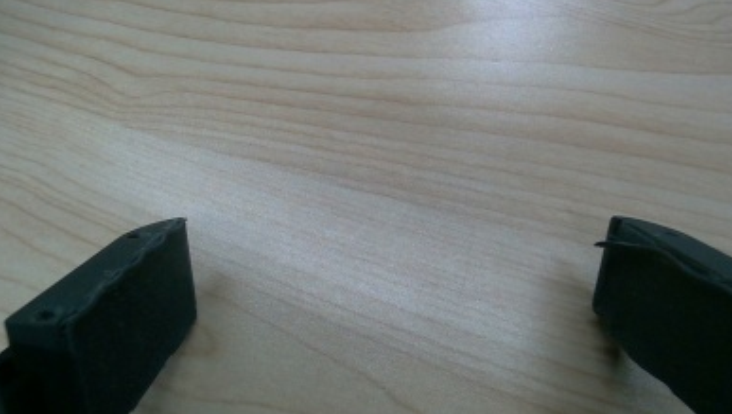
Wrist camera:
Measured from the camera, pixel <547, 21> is 14.0 centimeters away.
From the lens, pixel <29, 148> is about 11.5 centimeters away.
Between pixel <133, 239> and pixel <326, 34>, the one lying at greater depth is pixel <326, 34>.
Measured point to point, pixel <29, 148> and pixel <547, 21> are 16.7 centimeters apart.
